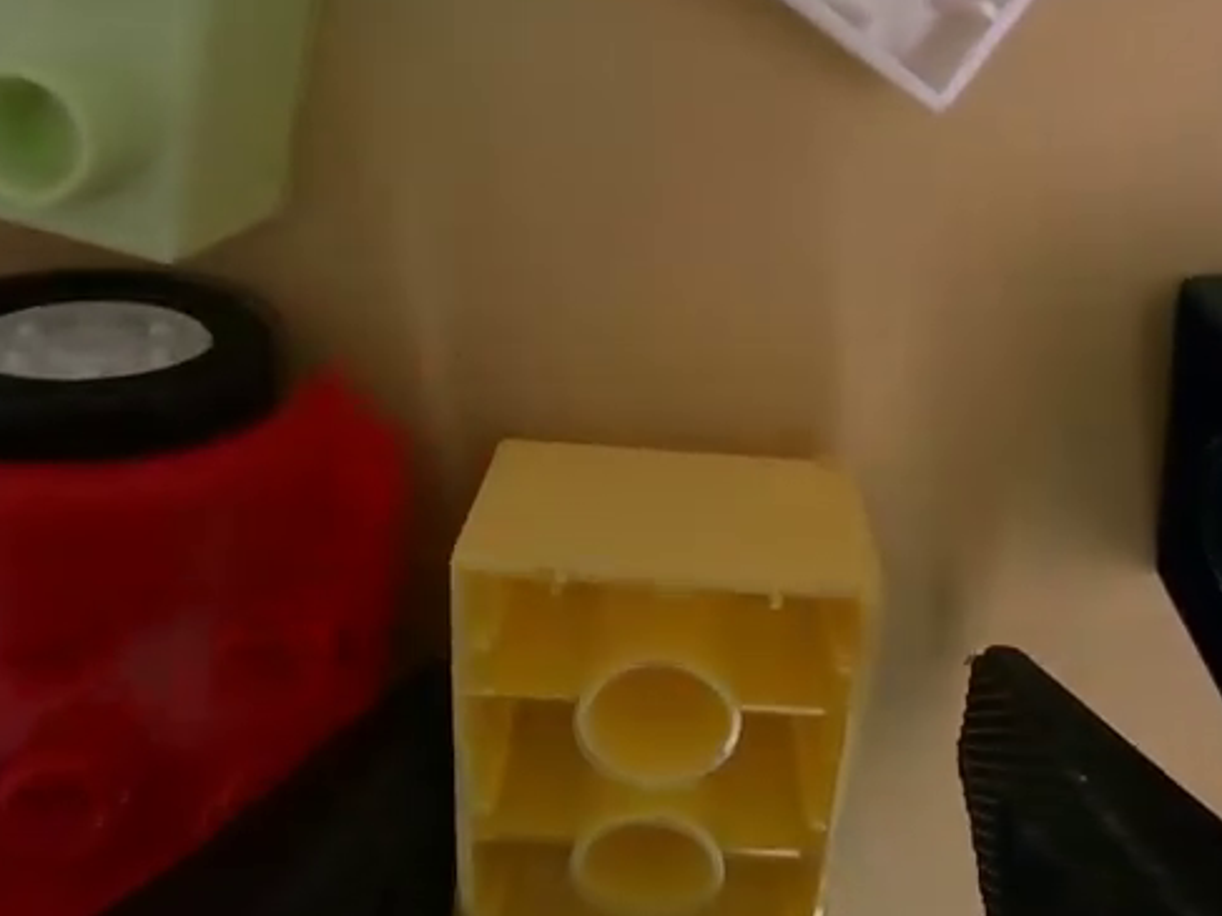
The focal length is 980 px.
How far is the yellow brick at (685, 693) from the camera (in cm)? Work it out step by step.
True span ~ 3.1 cm
Endpoints: (457, 693), (864, 693)
Apparent span = 864 - 457 = 407 px
Distance from the camera = focal length * true span / apparent span = 980 * 3.1 / 407 = 7.5 cm
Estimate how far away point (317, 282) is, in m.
0.088
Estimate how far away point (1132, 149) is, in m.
0.083
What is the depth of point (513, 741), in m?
0.084
